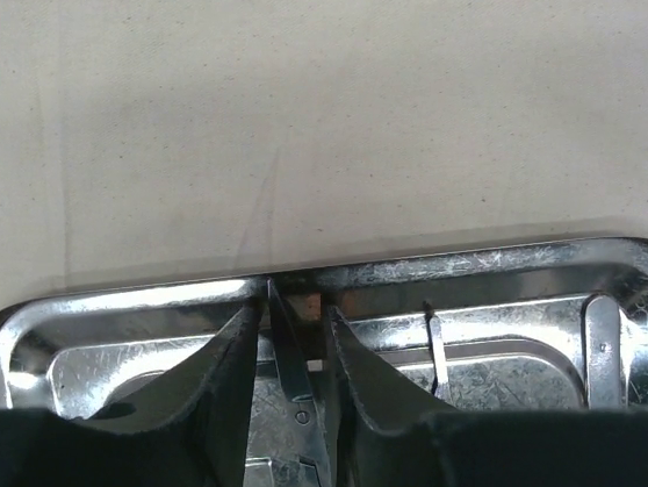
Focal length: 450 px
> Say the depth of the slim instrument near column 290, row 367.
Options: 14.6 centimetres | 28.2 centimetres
14.6 centimetres
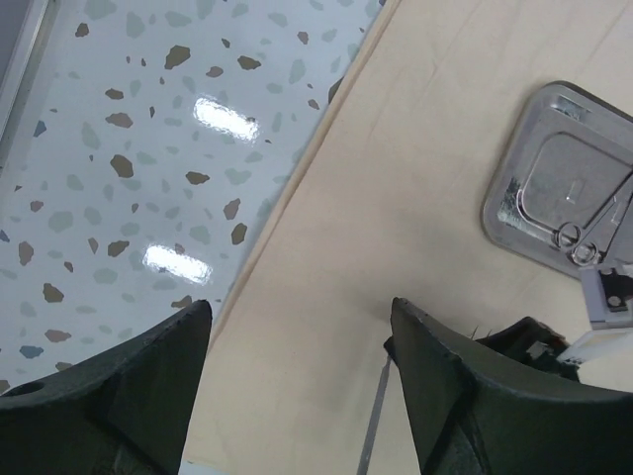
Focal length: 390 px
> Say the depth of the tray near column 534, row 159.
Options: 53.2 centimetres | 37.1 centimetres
37.1 centimetres
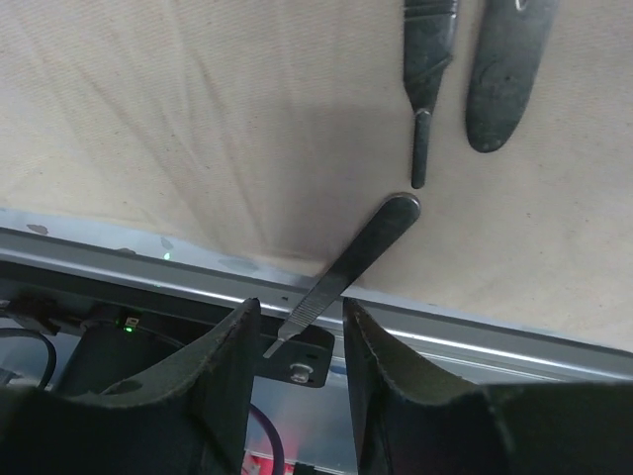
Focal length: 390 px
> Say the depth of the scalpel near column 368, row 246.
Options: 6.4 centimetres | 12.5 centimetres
12.5 centimetres
